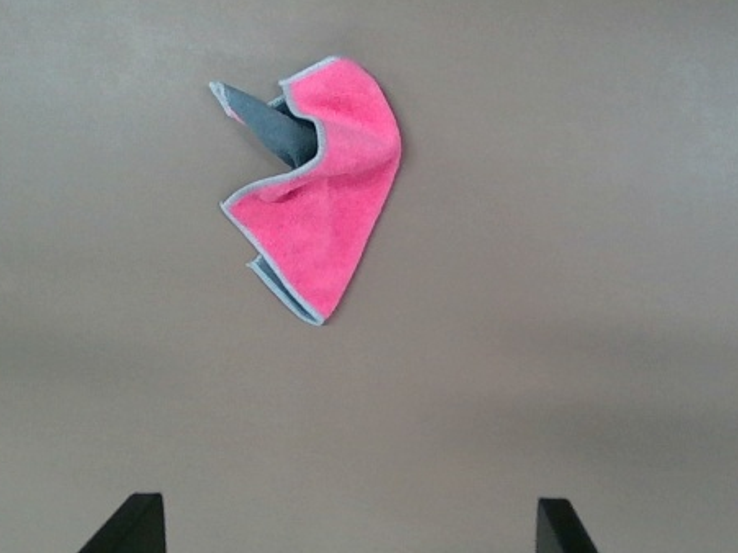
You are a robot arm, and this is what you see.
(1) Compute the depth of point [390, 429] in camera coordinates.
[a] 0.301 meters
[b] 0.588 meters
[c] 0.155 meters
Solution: b
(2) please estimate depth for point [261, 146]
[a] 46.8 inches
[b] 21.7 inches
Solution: b
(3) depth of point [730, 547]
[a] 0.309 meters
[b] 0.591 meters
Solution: b
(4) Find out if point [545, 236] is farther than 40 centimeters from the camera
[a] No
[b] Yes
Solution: b
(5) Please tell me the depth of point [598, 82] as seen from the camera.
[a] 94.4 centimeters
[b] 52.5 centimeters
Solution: b
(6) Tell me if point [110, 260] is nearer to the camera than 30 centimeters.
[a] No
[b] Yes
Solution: a
